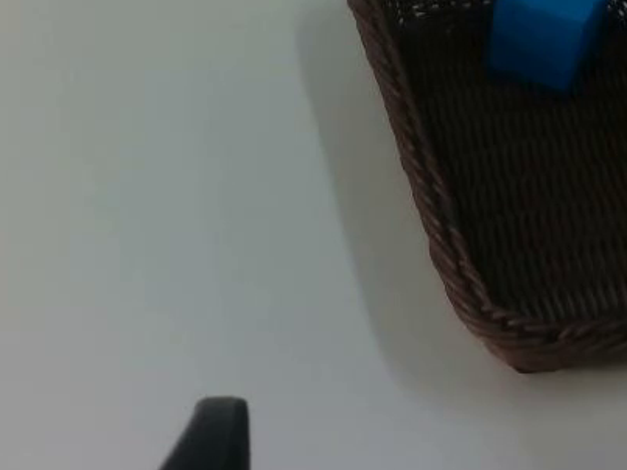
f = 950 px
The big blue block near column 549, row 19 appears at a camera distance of 52 centimetres.
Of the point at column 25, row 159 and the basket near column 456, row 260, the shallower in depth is the basket near column 456, row 260.
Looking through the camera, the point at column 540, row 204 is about 50 centimetres away.
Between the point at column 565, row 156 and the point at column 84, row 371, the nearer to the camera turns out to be the point at column 84, row 371.
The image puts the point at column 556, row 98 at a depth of 55 centimetres.
